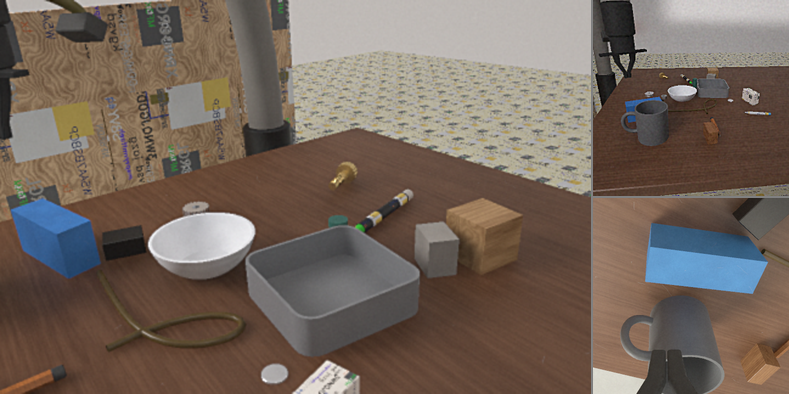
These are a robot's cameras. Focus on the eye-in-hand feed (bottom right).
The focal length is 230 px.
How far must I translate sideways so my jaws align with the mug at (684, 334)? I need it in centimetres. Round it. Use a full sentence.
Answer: The left-right offset of the mug at (684, 334) with respect to the end effector is 2 cm right.
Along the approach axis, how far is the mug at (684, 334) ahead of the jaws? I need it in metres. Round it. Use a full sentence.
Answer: Ignoring sideways offset, the mug at (684, 334) is ahead of the fingertips along the tool axis by 0.07 m.
